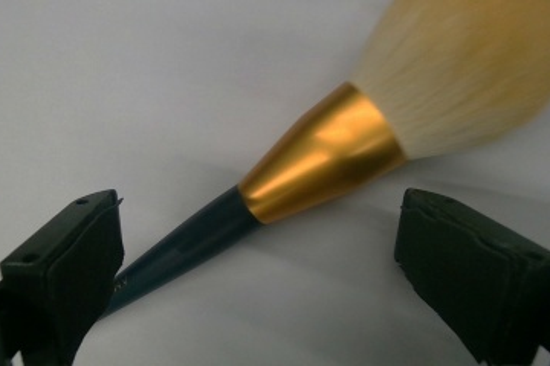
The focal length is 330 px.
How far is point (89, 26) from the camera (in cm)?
15.5
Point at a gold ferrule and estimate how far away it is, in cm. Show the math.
Location: (338, 148)
Edges: (241, 192), (384, 118)
Size in the image = sqrt((384 - 241)**2 + (192 - 118)**2) = 161 px
True size ~ 4.7 cm
Depth = focal length * true size / size in the image = 330 * 4.7 / 161 = 9.6 cm
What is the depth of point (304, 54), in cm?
12.2
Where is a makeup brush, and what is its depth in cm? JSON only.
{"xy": [451, 83], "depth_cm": 8.4}
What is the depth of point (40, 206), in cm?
15.9
